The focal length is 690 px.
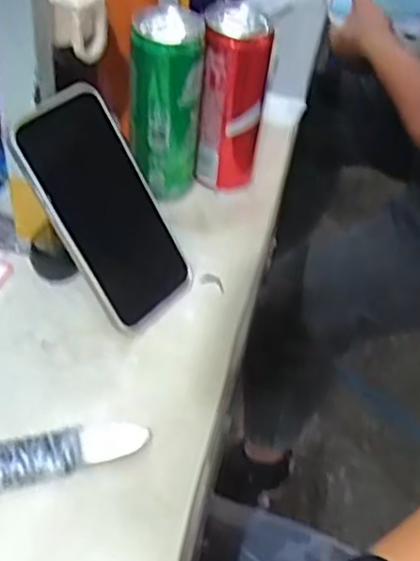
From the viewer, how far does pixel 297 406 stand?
90.3 centimetres

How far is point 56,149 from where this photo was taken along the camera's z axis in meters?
0.458

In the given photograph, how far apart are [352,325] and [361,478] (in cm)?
54.5

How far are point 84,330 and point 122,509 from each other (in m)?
0.142

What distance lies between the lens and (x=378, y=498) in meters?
1.224

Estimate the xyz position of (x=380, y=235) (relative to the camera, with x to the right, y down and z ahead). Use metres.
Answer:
(0.195, -0.051, 0.791)

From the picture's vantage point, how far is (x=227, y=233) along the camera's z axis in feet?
1.880

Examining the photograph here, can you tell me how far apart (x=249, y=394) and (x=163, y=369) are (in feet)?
1.468

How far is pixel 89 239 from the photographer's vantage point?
1.547 ft

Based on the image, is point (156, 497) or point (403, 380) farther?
point (403, 380)

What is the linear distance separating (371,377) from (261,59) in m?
1.077

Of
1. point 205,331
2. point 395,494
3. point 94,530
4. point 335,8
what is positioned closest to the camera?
point 94,530

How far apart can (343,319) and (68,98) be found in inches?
17.82

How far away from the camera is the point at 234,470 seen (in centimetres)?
109.3

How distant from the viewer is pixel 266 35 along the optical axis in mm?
531

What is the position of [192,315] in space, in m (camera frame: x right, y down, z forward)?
(-0.013, 0.026, 0.507)

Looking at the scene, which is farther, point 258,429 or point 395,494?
point 395,494

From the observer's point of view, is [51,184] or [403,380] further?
[403,380]

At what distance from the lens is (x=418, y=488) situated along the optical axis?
49.00 inches

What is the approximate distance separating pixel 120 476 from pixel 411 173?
0.908 meters

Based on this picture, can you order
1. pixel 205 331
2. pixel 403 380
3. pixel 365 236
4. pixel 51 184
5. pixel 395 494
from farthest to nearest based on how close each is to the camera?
pixel 403 380
pixel 395 494
pixel 365 236
pixel 205 331
pixel 51 184

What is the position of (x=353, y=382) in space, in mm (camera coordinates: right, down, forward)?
(279, 198, 1332)

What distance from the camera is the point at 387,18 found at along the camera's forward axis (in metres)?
0.916
